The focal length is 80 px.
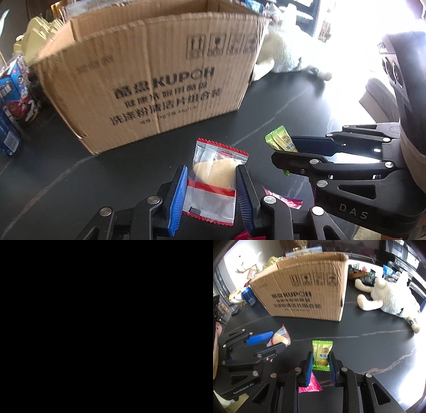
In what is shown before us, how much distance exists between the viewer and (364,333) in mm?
190

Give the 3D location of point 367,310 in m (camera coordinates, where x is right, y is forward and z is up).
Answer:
(0.148, 0.220, 0.067)

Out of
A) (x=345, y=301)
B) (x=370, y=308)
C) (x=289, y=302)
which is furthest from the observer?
(x=345, y=301)

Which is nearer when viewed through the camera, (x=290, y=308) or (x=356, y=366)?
(x=356, y=366)

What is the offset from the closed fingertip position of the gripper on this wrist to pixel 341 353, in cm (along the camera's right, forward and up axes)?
(4.4, 4.3, -1.1)

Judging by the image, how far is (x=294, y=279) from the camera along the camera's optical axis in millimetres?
116

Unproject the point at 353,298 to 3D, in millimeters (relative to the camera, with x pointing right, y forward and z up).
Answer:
(117, 259, 120)

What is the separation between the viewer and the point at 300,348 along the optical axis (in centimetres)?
18.7

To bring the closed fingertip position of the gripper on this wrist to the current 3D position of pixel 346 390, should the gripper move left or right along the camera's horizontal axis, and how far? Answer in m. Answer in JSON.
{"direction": "right", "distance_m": 0.019}

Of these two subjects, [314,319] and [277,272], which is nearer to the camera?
[277,272]

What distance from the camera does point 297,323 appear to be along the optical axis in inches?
8.84

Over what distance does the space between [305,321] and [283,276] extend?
5.26 inches

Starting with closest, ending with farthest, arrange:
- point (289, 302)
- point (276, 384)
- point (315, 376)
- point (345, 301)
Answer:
1. point (276, 384)
2. point (315, 376)
3. point (289, 302)
4. point (345, 301)

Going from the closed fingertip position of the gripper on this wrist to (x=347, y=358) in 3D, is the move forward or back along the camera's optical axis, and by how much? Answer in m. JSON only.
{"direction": "forward", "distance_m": 0.036}

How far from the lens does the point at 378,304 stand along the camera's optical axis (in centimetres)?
20.0

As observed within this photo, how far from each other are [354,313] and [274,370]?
26.7 centimetres

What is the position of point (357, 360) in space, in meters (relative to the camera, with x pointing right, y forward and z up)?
(0.082, 0.160, -0.063)

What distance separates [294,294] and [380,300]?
0.248 meters

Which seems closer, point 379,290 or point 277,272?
point 277,272

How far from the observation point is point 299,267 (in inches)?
3.75

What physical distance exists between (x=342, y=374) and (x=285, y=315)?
228 mm

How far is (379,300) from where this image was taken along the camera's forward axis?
197 mm

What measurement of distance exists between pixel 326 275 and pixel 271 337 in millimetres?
147

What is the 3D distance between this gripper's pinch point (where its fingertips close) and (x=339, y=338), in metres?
0.077

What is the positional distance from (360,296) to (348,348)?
15.6 centimetres

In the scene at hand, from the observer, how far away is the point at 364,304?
0.671 feet

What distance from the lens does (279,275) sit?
4.30 inches
